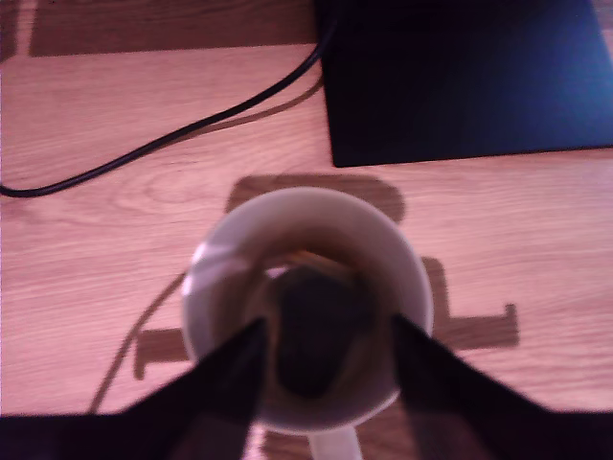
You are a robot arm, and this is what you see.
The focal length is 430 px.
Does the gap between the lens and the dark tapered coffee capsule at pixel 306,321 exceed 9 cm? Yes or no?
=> Yes.
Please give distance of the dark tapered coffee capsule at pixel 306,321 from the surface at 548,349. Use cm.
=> Roughly 12.3 cm.
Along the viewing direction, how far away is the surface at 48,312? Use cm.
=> Roughly 22.1 cm.
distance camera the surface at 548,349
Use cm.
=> Roughly 22.2 cm.
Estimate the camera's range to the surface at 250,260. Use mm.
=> Roughly 193 mm.
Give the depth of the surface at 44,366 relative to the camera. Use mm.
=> Roughly 212 mm.
